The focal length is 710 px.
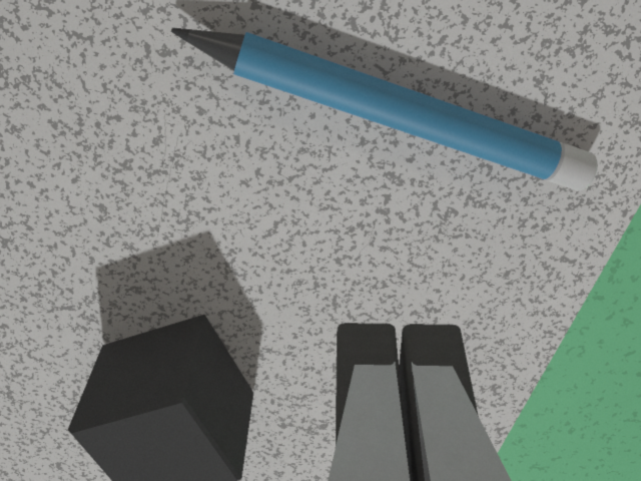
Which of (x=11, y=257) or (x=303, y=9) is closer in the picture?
(x=303, y=9)

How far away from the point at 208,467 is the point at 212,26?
0.424 feet

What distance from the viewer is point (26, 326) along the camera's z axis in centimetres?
23.9

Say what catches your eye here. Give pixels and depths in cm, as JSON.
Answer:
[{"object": "block", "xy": [166, 407], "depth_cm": 20.4}, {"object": "pen", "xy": [396, 106], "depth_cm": 18.1}]

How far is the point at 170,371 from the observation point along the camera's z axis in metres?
0.21

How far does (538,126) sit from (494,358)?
0.09 m

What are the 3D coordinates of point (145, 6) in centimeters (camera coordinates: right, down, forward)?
(-4.4, -5.9, 17.9)

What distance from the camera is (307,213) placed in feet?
0.69

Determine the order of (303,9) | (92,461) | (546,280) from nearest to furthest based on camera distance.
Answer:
1. (303,9)
2. (546,280)
3. (92,461)

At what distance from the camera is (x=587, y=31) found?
17.9 centimetres

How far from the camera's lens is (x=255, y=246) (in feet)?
0.72

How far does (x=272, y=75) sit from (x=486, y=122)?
0.187 ft

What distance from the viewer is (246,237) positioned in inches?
8.55

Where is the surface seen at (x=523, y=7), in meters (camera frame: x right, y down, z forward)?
(0.051, -0.058, 0.176)

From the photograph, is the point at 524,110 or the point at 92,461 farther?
the point at 92,461

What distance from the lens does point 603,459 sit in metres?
0.27

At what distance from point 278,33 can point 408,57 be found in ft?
0.11

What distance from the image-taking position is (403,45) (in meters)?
0.18
